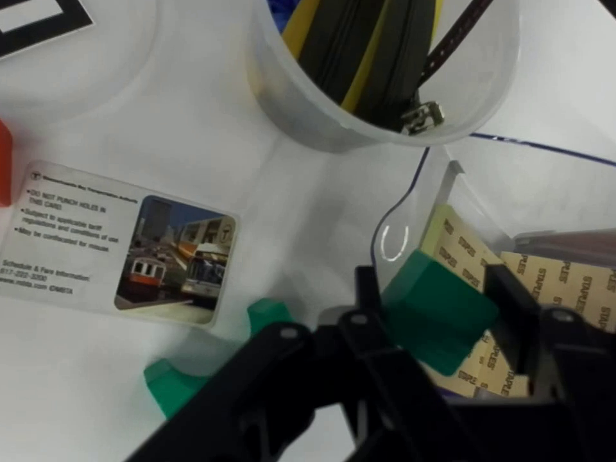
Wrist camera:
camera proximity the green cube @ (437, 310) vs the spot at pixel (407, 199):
The green cube @ (437, 310)
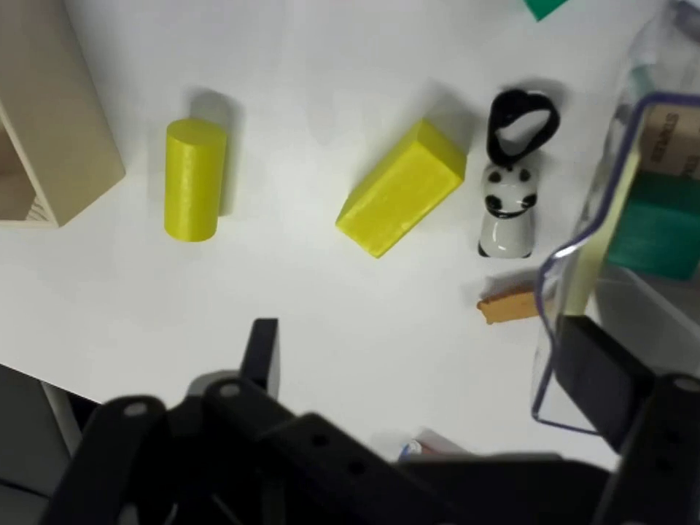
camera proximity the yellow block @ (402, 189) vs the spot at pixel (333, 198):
The yellow block @ (402, 189)
